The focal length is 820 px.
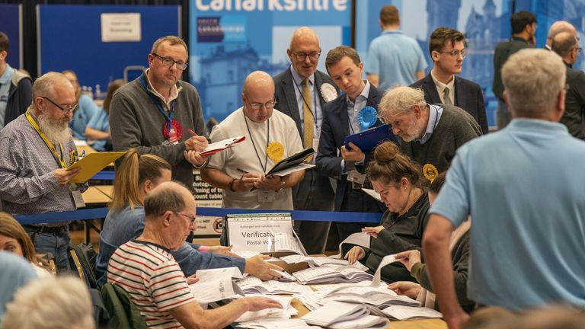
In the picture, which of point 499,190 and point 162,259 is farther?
point 162,259

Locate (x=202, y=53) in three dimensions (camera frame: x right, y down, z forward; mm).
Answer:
(-1100, -1362, 10070)

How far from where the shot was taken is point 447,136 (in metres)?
4.41

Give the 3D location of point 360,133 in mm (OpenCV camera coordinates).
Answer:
(393, -178, 4727)

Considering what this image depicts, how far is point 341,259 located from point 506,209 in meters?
2.04

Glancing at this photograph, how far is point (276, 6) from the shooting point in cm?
1004

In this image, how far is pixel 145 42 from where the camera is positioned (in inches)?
398

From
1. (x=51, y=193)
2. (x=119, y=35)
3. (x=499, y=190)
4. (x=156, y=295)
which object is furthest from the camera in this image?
(x=119, y=35)

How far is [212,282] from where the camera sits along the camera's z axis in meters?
3.55

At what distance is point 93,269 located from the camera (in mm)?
3980

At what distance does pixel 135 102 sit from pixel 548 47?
13.9ft

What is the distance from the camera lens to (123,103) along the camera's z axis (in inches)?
189

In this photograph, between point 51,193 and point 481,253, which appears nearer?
point 481,253

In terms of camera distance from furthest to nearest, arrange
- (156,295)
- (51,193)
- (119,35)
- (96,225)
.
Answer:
(119,35), (96,225), (51,193), (156,295)

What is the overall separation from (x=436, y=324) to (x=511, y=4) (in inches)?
313

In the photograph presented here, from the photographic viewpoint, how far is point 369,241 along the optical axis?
14.0ft

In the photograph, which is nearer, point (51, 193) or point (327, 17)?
point (51, 193)

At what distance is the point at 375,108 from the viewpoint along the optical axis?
5.16 m

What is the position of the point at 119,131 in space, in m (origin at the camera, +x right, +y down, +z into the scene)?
(-1.01, -0.19, 4.80)

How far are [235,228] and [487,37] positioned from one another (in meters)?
6.83

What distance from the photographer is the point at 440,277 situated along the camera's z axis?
252 cm

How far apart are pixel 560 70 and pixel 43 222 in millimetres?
3001

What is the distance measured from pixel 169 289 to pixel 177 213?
33cm
